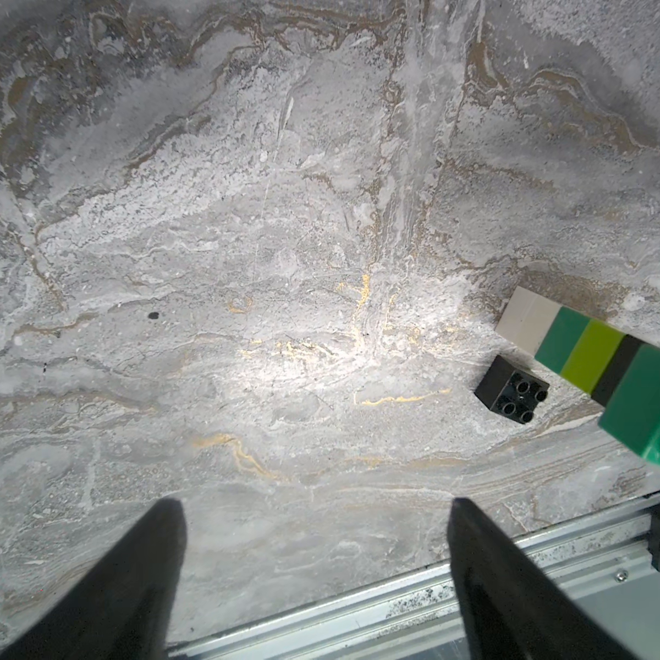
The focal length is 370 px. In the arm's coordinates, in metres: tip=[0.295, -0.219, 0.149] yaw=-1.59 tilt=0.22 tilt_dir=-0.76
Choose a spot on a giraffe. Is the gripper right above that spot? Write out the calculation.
Giraffe: pixel (597, 359)
Where the gripper would land: (283, 330)
Error right in the picture ≈ 0.135 m
Error up in the picture ≈ 0.009 m, after correcting for the viewing angle (in raw pixels, the point is below the landing spot)
Picture right, in the arm's axes = (cos(yaw), sin(yaw)) = (cos(-1.59), sin(-1.59)) = (-0.019, -1.000)
Picture up, in the arm's axes = (-sin(yaw), cos(yaw)) = (1.000, -0.019)
Move = error right · picture right + error up · picture up = 0.135 · (-0.019, -1.000) + 0.009 · (1.000, -0.019) = (0.006, -0.135) m
Goal = tip + move = (0.295, -0.219) + (0.006, -0.135) = (0.301, -0.354) m
Length of the move = √(0.006² + (-0.135)²) = 0.135 m
Lined up (within 0.02 m)? 0.135 ≥ 0.02, so no
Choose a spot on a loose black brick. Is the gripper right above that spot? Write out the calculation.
Loose black brick: pixel (513, 396)
Where the gripper would land: (283, 330)
Error right in the picture ≈ 0.149 m
Error up in the picture ≈ -0.045 m
Picture right, in the arm's axes = (cos(yaw), sin(yaw)) = (cos(-1.59), sin(-1.59)) = (-0.019, -1.000)
Picture up, in the arm's axes = (-sin(yaw), cos(yaw)) = (1.000, -0.019)
Move = error right · picture right + error up · picture up = 0.149 · (-0.019, -1.000) + (-0.045) · (1.000, -0.019) = (-0.048, -0.148) m
Goal = tip + move = (0.295, -0.219) + (-0.048, -0.148) = (0.247, -0.367) m
Length of the move = √((-0.048)² + (-0.148)²) = 0.156 m
Lined up (within 0.02 m)? 0.156 ≥ 0.02, so no
